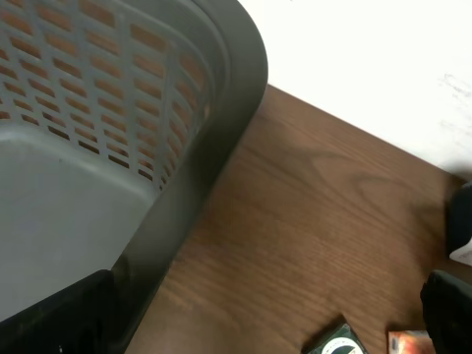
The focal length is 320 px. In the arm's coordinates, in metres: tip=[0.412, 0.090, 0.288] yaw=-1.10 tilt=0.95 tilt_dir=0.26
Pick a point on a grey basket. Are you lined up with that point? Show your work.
Grey basket: pixel (91, 82)
Where the gripper would land, going straight down: (186, 323)
Error right in the picture ~ -0.109 m
Error up in the picture ~ 0.172 m
Picture right, in the arm's axes = (cos(yaw), sin(yaw)) = (cos(-1.10), sin(-1.10)) = (0.454, -0.891)
Picture up, in the arm's axes = (-sin(yaw), cos(yaw)) = (0.891, 0.454)
Move = error right * picture right + error up * picture up = -0.109 * (0.454, -0.891) + 0.172 * (0.891, 0.454) = (0.104, 0.175) m
Target = tip + move = (0.412, 0.090) + (0.104, 0.175) = (0.516, 0.265) m
Length of the move = sqrt(0.104**2 + 0.175**2) = 0.204 m
Lined up (within 0.02 m)? 0.204 >= 0.02, so no
